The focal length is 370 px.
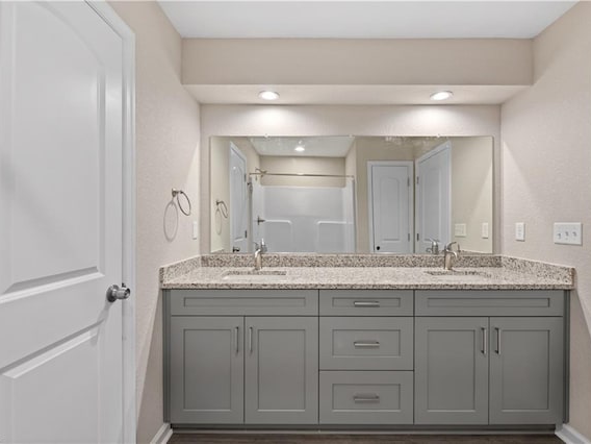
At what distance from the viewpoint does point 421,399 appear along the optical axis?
2003 millimetres

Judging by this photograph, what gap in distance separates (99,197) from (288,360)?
1258mm

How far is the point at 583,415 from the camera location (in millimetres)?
1904

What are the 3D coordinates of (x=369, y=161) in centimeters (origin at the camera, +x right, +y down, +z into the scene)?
(54, -44, 270)

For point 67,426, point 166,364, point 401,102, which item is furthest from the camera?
point 401,102

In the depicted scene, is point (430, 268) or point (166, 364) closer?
point (166, 364)

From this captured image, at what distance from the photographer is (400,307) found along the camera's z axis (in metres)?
2.01

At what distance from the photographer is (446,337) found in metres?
2.01

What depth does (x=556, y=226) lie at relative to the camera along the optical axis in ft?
6.78

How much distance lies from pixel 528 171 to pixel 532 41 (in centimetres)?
80

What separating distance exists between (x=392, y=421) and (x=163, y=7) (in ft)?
8.39

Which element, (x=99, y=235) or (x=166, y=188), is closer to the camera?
(x=99, y=235)

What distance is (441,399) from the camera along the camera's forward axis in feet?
6.57

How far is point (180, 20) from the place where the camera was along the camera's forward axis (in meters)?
2.12

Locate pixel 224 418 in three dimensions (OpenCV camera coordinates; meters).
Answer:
(-0.39, 1.07, 2.01)

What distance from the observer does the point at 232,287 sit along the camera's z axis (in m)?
2.00

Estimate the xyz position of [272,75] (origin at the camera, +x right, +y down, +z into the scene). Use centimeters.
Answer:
(-14, -90, 229)

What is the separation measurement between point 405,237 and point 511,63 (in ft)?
4.21

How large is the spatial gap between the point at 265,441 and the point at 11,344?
1.46 meters

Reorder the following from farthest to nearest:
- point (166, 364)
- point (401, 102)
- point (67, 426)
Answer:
point (401, 102) > point (166, 364) > point (67, 426)

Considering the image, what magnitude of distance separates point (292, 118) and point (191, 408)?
196 cm

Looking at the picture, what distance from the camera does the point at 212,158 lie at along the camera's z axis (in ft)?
8.81

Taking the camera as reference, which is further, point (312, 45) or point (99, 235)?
point (312, 45)
